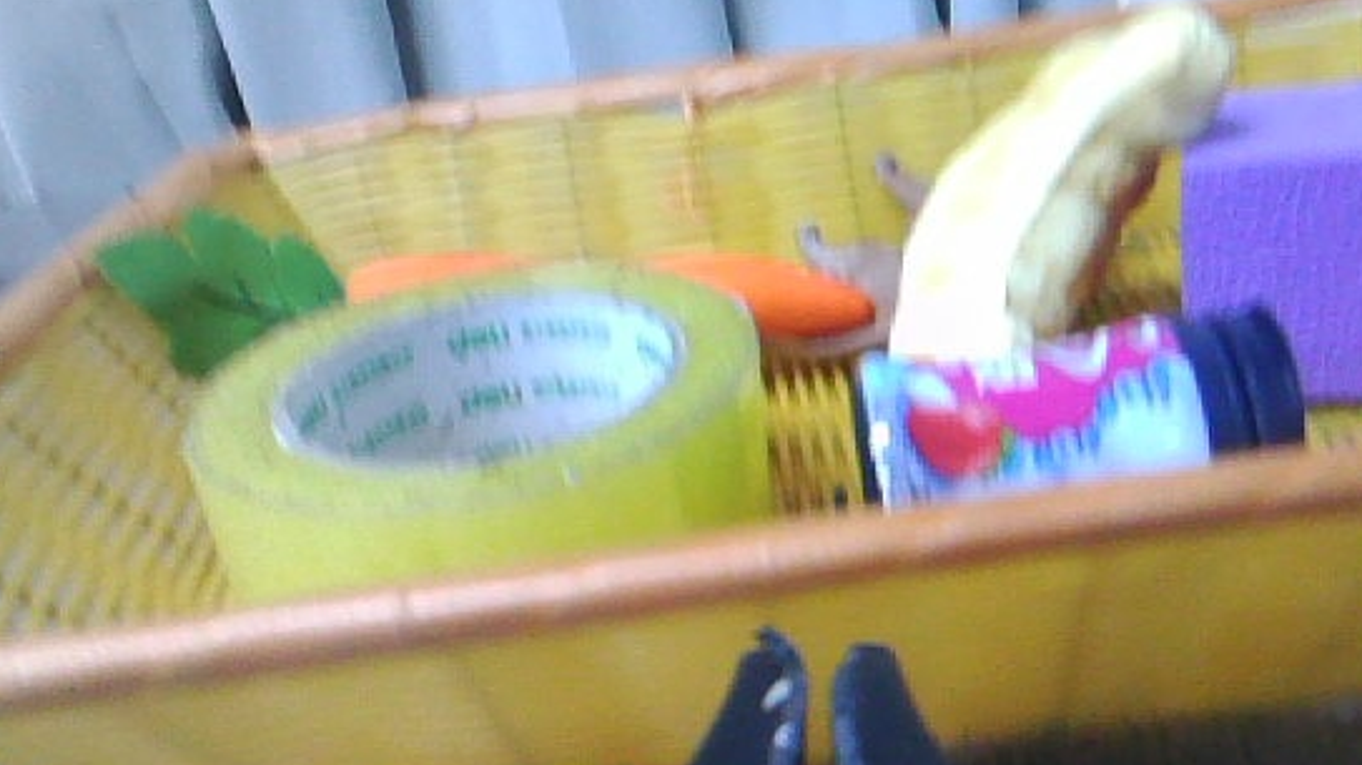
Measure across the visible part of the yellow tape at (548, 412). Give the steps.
Actual span ≈ 10.3 cm
Edges: (191, 471), (757, 377)
Span in pixels = sqrt((757 - 191)^2 + (471 - 377)^2) = 574 px
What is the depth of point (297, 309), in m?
0.338
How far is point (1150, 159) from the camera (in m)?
0.299
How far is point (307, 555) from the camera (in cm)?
20.7
